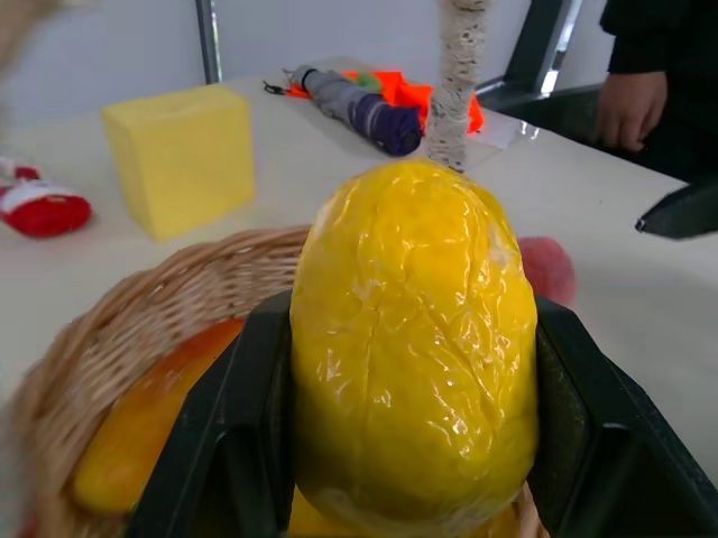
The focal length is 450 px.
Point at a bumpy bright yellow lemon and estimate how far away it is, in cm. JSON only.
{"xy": [415, 308], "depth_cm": 6.6}
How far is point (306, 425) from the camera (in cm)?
6.8
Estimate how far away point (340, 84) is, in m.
0.596
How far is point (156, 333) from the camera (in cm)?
22.3
